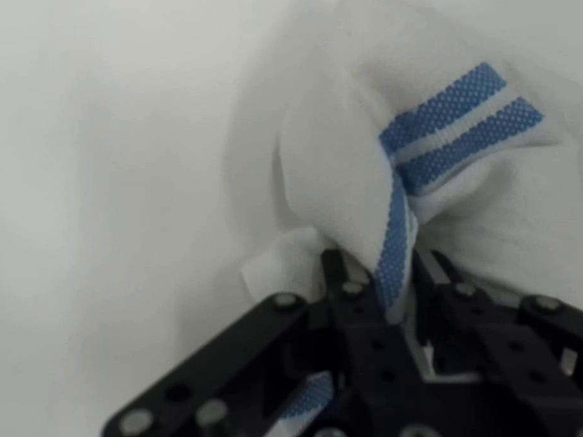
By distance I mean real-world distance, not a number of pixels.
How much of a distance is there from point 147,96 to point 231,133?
35 millimetres

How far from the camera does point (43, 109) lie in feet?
0.60

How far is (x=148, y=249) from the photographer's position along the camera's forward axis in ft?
0.61

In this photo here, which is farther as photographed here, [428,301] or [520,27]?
[520,27]

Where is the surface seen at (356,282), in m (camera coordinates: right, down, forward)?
(0.018, 0.018, 0.133)

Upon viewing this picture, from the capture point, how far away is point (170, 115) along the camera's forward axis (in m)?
0.18

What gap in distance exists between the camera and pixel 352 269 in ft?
0.47

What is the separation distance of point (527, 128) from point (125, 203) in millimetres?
147

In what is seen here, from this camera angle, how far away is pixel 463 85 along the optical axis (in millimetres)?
147

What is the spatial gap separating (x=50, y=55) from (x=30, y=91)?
1.6cm

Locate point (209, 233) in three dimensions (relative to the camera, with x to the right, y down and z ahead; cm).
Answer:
(-3.2, 0.6, 18.3)

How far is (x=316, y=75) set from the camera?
0.16 m

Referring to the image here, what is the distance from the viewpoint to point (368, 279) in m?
0.14

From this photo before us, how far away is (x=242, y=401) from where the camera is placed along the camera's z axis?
0.10m

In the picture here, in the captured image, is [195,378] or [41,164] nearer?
[195,378]

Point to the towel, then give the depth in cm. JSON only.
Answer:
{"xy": [344, 172], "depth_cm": 15.7}

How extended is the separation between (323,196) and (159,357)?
97 millimetres

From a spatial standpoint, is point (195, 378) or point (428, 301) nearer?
point (195, 378)
